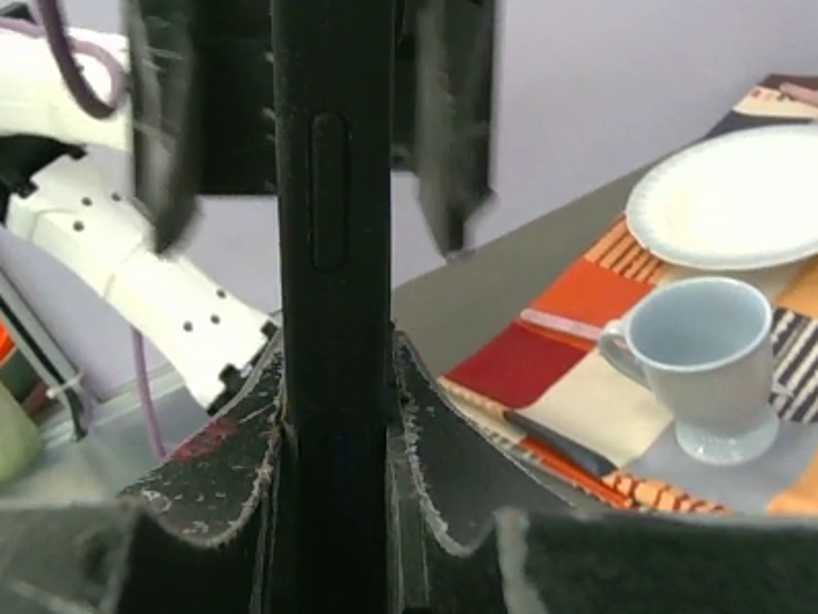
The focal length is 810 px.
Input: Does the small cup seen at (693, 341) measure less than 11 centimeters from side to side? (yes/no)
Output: yes
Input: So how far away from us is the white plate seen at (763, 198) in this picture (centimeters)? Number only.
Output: 69.3
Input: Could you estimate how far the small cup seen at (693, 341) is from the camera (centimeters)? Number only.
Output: 52.6
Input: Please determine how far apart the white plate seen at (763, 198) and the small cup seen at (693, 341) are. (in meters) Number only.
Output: 0.234
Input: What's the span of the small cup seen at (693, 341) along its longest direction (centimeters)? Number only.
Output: 11.7
